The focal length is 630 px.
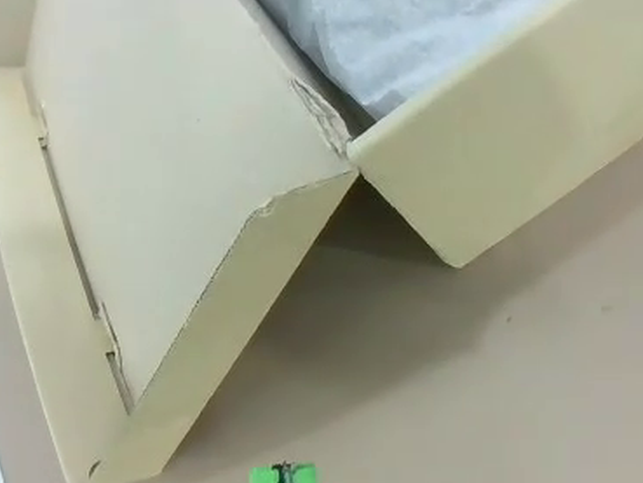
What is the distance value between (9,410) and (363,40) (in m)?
0.31

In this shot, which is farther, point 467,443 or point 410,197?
point 467,443

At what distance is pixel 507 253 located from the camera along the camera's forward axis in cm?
25.4

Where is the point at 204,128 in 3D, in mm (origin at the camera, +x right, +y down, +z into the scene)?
(-40, -40, 217)

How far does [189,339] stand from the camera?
187mm

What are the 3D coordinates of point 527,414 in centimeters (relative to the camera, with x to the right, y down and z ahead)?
(8.1, 6.6, 23.3)

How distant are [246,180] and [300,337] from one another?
0.11 metres

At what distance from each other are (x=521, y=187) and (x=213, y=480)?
19.2cm

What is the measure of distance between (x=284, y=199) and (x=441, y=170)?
2.05 inches

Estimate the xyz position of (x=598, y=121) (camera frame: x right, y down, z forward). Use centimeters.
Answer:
(9.5, -4.2, 20.2)

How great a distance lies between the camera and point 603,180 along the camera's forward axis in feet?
0.80

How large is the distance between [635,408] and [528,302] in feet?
0.20

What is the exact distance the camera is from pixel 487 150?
183mm

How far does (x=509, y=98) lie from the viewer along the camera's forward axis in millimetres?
165

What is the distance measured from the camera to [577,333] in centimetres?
23.3

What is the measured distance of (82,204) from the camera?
34.9 centimetres

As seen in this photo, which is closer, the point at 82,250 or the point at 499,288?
the point at 499,288

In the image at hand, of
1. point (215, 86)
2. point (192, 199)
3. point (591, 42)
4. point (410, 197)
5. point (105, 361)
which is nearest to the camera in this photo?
point (591, 42)

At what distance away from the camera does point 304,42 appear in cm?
24.2

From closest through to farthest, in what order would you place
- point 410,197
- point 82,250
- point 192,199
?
point 410,197
point 192,199
point 82,250

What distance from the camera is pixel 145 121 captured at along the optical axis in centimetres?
26.0

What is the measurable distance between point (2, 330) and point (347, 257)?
0.25 metres

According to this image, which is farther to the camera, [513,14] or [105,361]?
[105,361]
